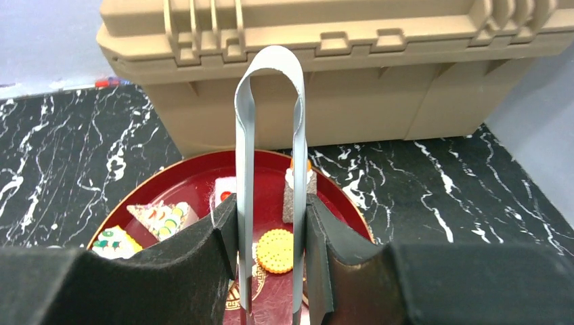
Prompt: The surface at (88, 40) from the surface at (483, 87), distance?
Options: 56.6 cm | 102.7 cm
Response: 56.6 cm

Prompt: Are the camera and the surface at (88, 40) more than 73 cm apart?
Options: No | Yes
Response: No

Prompt: Tell me how far into the scene the surface at (289, 227) sits, measured from the camera.
Options: 20.5 cm | 34.0 cm
Response: 34.0 cm

Prompt: the depth at the surface at (483, 153)?
Options: 23.4 cm | 40.7 cm | 13.5 cm | 70.7 cm
Response: 40.7 cm

Prompt: Camera-to-surface at (330, 204) range?
Options: 35.5 cm | 21.8 cm
Response: 35.5 cm

